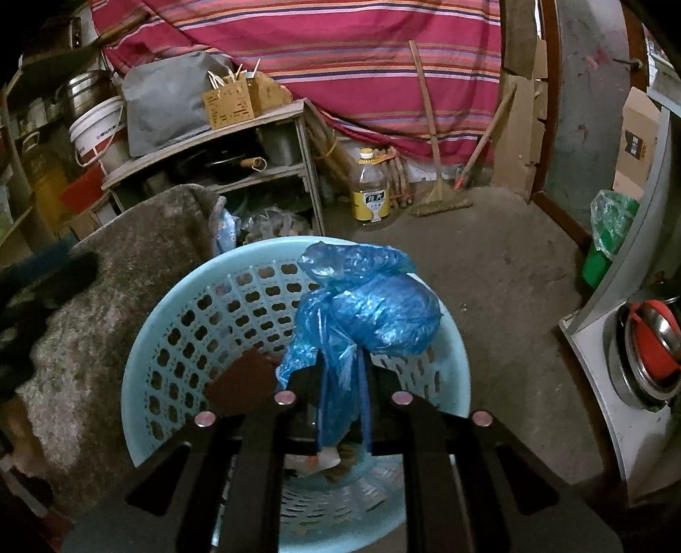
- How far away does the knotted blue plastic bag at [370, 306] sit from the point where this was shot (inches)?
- 4.2 inches
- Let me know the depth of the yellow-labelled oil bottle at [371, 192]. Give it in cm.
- 97.8 centimeters
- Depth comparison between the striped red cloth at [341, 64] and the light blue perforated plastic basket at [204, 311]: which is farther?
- The striped red cloth
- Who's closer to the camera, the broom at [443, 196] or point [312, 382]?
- Point [312, 382]
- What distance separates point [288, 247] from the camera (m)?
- 0.237 meters
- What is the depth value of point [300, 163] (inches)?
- 30.6 inches
